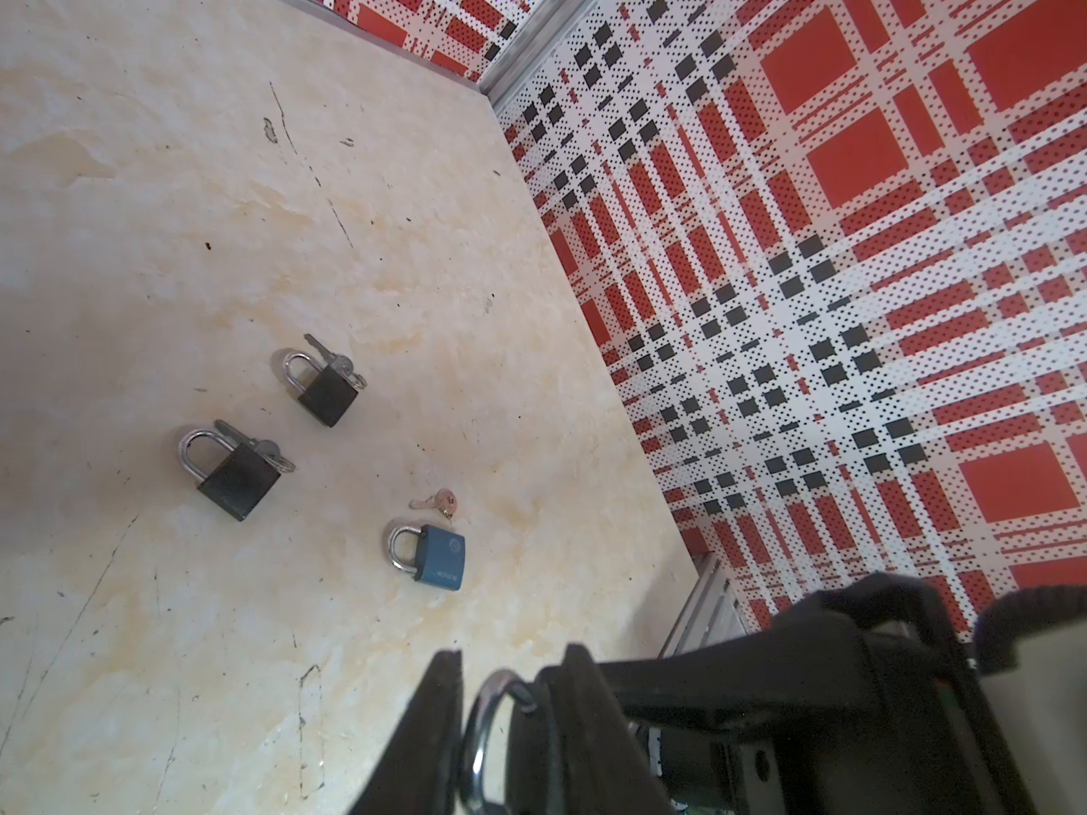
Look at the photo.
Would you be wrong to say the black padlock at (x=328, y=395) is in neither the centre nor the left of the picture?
Yes
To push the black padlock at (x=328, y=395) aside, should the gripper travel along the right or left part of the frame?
Left
